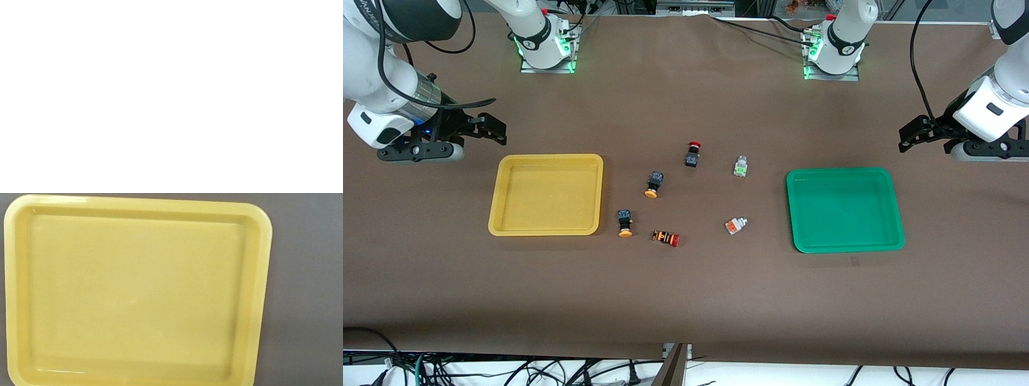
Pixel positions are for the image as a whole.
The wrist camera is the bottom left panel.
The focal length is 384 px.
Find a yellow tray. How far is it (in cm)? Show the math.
Position in the image: (134, 298)
Endpoints: (5, 293), (263, 305)
Apparent span = √((263 − 5)² + (305 − 293)²) = 258 px
Physical span ≈ 33.6 cm
Distance from the camera = focal length × physical span ÷ apparent span = 384 × 33.6 ÷ 258 = 50.0 cm
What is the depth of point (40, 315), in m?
0.53
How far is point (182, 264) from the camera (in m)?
0.51
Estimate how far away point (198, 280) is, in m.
0.51
